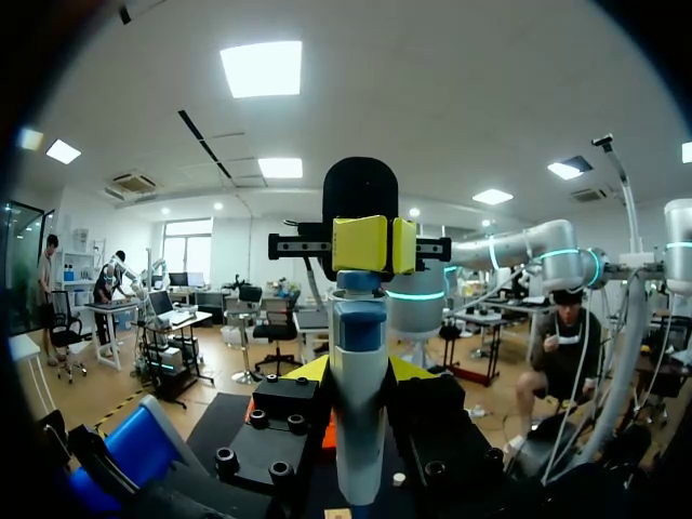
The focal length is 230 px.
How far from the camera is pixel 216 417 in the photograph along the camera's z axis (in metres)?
0.46

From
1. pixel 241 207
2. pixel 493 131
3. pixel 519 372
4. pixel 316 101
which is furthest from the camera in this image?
pixel 241 207

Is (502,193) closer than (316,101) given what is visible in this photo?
No

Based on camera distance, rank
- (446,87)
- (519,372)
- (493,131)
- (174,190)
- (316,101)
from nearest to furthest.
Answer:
(446,87) → (316,101) → (493,131) → (519,372) → (174,190)

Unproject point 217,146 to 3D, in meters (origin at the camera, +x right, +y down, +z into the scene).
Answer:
(-1.636, -1.462, 2.053)

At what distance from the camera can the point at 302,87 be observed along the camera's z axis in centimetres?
139.3

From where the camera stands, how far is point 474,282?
4746 mm

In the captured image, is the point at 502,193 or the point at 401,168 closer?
the point at 401,168

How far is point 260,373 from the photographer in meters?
2.32

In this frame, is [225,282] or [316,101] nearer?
[316,101]

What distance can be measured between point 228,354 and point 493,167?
4.65 meters

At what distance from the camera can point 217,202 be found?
12.300 ft

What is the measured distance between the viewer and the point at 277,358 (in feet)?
8.15

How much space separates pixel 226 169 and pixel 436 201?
3.78m

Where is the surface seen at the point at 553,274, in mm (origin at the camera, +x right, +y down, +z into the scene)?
(498, 9, 425)

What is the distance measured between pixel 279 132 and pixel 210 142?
2.810ft

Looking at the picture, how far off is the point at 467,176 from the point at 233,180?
12.117 ft

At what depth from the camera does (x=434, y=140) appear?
2.20m

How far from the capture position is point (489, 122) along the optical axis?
1.66 metres

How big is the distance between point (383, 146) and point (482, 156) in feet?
4.29

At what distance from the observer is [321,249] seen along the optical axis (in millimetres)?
182

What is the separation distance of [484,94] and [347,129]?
143.4 cm

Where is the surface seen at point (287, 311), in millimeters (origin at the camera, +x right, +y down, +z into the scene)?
(-847, 507, 2683)
